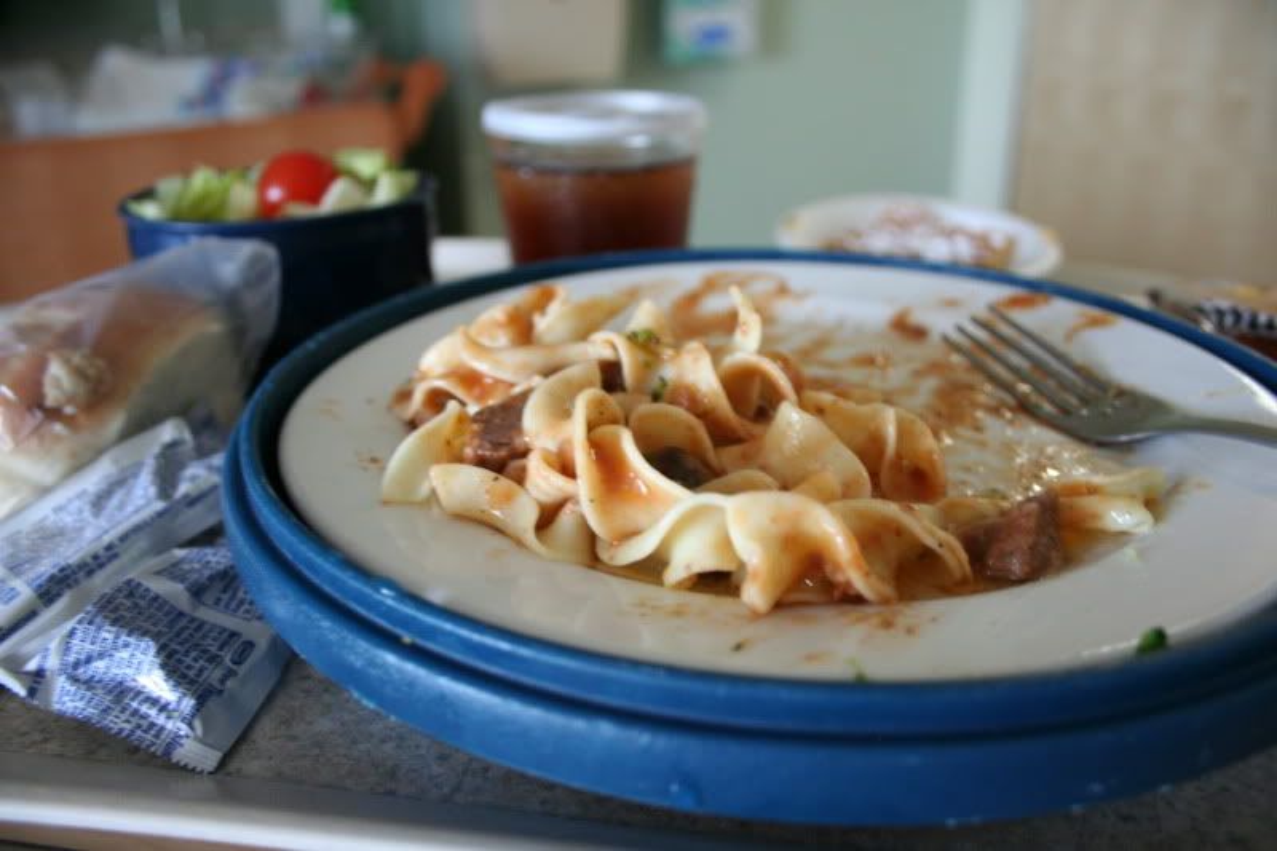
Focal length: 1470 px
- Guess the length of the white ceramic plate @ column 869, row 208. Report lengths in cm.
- 12.1 cm
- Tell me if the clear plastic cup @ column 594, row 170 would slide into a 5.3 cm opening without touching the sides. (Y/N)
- N
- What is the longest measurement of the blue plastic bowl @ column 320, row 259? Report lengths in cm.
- 10.8 cm
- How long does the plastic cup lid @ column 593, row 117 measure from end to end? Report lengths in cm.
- 8.9 cm
